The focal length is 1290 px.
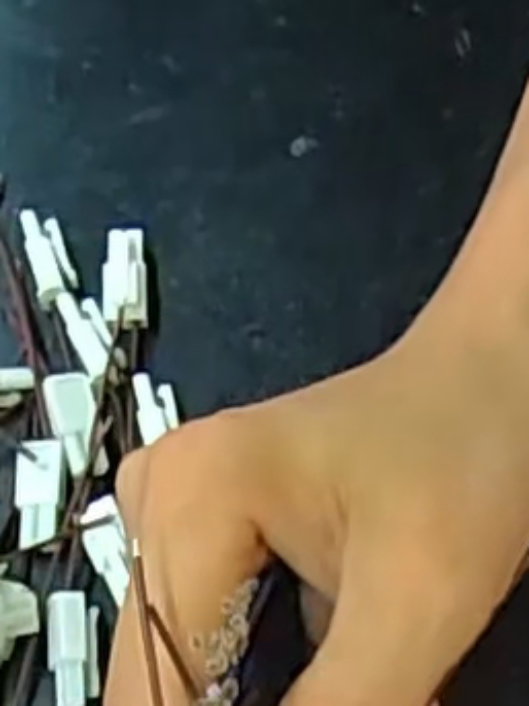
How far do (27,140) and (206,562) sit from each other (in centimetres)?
17.1

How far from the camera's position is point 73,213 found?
13.28 inches

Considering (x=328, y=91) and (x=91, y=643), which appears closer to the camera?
(x=91, y=643)

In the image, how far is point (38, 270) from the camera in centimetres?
32.2

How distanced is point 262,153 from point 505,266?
0.099 meters

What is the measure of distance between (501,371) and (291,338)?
8.2 centimetres

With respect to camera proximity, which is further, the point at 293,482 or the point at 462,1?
the point at 462,1

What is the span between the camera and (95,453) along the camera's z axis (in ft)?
0.980

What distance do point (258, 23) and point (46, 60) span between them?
0.061m

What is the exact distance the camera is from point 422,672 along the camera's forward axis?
0.213 m

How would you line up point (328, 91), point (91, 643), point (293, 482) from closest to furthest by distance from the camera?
point (293, 482) < point (91, 643) < point (328, 91)

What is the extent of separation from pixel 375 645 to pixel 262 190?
16.0 centimetres

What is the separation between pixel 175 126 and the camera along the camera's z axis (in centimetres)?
35.2

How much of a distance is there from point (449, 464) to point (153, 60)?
0.179 meters

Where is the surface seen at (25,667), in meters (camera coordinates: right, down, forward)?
(-0.053, 0.069, 0.285)

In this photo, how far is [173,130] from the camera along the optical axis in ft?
1.154

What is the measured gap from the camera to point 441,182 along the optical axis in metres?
0.341

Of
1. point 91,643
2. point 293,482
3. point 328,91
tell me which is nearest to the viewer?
point 293,482

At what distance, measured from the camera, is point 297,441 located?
8.97 inches

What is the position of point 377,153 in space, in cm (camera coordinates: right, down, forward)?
(3.0, -5.4, 34.7)

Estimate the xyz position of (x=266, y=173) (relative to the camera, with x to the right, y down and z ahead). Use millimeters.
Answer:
(1, -48, 345)

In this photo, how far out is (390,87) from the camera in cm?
35.6
